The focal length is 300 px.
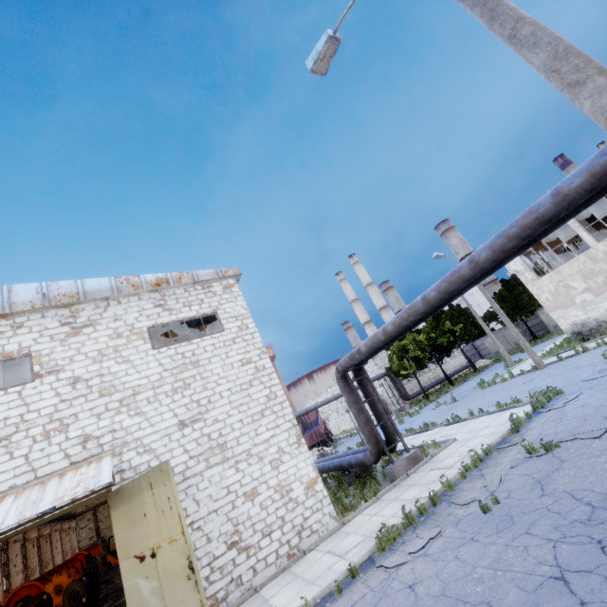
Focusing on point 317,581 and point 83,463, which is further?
point 83,463

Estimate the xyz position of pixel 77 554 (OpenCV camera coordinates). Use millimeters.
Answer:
(-25760, 28568, 34562)

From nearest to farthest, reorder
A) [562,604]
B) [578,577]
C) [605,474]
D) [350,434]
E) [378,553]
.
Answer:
[562,604] < [578,577] < [605,474] < [378,553] < [350,434]

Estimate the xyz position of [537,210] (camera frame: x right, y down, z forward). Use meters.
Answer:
(5.02, -2.00, 6.51)

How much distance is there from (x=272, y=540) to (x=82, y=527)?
56.4 meters

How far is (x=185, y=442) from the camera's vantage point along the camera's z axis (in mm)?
10539

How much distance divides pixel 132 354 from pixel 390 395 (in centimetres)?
3669

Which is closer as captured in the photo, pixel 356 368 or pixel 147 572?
pixel 147 572

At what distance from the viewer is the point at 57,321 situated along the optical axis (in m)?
11.1

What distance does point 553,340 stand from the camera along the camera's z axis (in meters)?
33.7

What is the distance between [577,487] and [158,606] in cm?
1019

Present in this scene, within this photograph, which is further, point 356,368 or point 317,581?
point 356,368

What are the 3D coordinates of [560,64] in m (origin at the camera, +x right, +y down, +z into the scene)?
(2.93, -2.72, 3.46)

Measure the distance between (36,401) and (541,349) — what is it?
39077mm

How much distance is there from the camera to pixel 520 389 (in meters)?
17.8

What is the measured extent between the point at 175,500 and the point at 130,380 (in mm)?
4729

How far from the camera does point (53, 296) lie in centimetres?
1116

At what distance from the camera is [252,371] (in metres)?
12.7

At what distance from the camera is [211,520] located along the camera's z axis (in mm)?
9703

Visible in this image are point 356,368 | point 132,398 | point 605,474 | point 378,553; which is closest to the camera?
point 605,474

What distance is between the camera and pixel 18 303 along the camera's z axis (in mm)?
10625

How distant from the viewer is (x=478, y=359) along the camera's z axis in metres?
47.9

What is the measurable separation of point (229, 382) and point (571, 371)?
1738 cm
